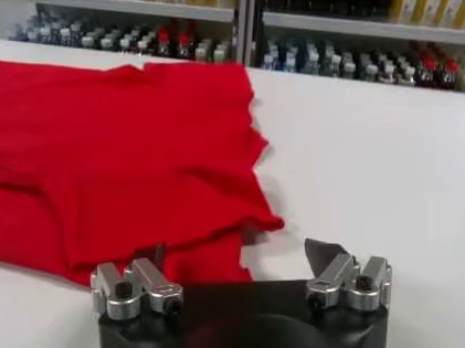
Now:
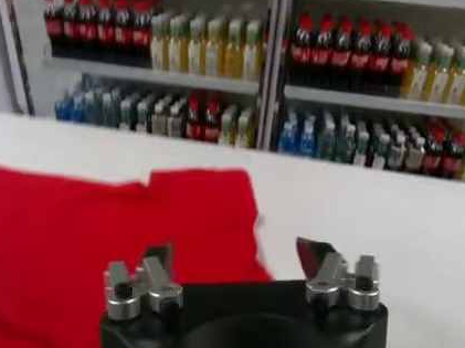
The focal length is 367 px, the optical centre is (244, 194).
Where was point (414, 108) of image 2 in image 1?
[404, 34]
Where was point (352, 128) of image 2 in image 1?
[338, 59]
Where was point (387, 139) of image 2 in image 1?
[374, 70]
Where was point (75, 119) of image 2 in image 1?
hidden
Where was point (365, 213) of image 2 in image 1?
[355, 125]
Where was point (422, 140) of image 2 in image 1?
[412, 70]
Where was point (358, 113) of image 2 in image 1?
[343, 43]
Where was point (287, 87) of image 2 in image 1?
[266, 14]
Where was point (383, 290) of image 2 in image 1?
[380, 204]
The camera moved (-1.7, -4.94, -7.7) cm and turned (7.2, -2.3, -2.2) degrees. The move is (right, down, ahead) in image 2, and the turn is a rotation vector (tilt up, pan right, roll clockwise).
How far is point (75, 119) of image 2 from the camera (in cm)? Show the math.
Same point in image 1: hidden, so can't triangulate
Depth ≈ 155.8 cm
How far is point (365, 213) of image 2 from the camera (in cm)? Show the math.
Same point in image 1: (355, 125)
Lens distortion: small
Corrected for the turn = (355, 125) rotated by (-7.2, 2.3, 2.2) degrees = (371, 176)
Shift in y = 176 - 213 = -37 px
Pixels from centre = 176 - 194 = -18 px
Depth = (focal length × move down - pixels from centre × move ahead) / shift = (367 × (-4.94) - (-18) × (-7.7)) / (-37) = (-1812.98 - 138.6) / (-37) = -1951.58 / (-37) = 52.7 cm
